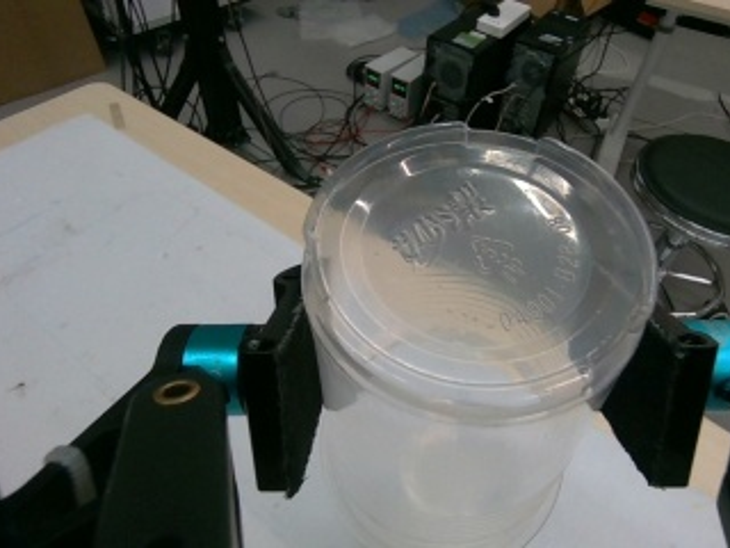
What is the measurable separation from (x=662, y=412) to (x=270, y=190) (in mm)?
547

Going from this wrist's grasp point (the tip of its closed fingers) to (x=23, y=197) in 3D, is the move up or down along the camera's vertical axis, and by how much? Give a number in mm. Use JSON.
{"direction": "up", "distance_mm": 87}

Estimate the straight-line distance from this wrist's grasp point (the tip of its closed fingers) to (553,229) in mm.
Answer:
35

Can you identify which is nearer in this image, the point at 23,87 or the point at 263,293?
the point at 263,293

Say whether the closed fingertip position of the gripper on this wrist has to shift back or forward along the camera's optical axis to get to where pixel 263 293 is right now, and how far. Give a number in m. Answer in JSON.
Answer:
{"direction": "forward", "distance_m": 0.354}

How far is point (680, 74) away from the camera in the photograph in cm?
146.9

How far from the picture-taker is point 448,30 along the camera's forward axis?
4.858ft

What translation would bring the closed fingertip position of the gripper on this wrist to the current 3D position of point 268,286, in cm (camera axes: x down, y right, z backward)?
(0.5, -10.6, -35.9)

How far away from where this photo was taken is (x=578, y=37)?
1.526m

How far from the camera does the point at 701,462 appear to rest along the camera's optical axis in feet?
1.238

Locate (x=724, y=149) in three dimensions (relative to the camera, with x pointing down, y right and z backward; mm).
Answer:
(-263, 758, -986)

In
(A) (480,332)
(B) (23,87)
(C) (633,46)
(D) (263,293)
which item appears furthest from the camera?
(C) (633,46)

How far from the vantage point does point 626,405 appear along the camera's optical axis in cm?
8.6

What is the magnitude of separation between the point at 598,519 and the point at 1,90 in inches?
84.07

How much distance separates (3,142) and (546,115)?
5.144 ft

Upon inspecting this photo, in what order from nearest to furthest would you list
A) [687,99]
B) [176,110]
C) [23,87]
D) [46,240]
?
[46,240] → [176,110] → [23,87] → [687,99]

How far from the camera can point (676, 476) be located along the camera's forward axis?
0.079m

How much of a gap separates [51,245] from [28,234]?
0.030 metres

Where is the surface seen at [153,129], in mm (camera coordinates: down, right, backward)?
(-187, -271, -658)

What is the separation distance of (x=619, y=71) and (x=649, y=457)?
97.45 inches

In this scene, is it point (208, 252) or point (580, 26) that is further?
point (580, 26)

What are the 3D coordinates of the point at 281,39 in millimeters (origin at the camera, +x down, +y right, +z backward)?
(-1035, -364, -2217)

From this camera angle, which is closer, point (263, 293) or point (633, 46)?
point (263, 293)

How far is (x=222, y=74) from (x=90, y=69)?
80.1 cm

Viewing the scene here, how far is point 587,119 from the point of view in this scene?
5.979ft

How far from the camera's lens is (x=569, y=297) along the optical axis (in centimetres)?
7.6

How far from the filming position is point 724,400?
0.241ft
